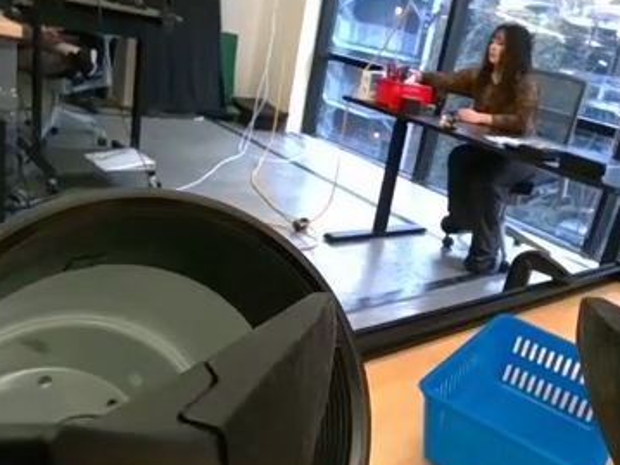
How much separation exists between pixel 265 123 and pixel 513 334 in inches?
193.64

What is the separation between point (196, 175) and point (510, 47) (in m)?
2.148

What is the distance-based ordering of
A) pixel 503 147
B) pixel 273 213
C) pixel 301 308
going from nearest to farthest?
pixel 301 308
pixel 503 147
pixel 273 213

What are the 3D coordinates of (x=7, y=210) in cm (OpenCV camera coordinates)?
(-126.3, -9.8, 260.1)

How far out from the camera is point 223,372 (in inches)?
2.94

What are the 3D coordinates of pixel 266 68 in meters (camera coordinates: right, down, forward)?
(-0.364, -1.457, 5.060)

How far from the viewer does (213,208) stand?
164 millimetres

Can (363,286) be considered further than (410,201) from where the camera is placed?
No

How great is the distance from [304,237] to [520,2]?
2.275 metres

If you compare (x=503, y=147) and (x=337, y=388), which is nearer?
(x=337, y=388)

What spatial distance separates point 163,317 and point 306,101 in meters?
5.200

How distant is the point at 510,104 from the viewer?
2492 mm

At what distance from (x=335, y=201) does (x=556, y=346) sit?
11.049 ft

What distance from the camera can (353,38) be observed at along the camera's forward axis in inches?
190.07

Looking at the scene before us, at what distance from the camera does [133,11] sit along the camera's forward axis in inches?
116.80

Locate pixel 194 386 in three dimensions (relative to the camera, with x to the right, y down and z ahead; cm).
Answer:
(-1.4, 1.9, 7.1)

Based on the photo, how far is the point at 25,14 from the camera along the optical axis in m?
2.776

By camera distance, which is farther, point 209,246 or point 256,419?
point 209,246

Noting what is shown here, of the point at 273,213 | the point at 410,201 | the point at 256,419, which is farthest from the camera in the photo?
the point at 410,201

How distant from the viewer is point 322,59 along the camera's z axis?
5086mm

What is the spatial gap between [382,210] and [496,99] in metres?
1.035

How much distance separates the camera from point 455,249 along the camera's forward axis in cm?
330.2

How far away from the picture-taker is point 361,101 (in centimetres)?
293.6
